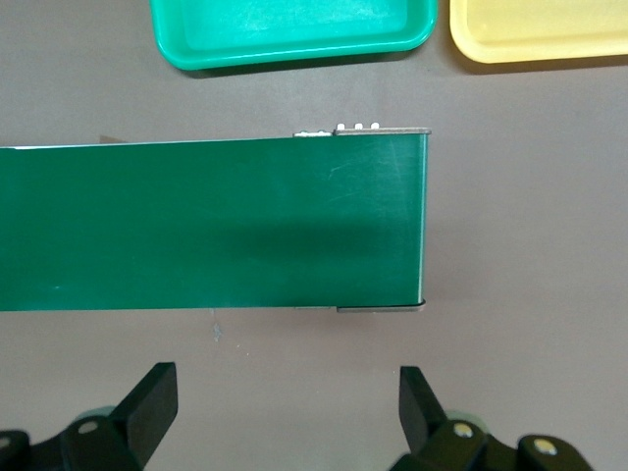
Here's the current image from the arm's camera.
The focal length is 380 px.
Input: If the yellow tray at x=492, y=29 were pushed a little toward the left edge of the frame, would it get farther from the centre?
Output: No
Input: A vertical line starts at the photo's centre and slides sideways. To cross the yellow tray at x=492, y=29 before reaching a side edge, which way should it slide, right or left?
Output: Right
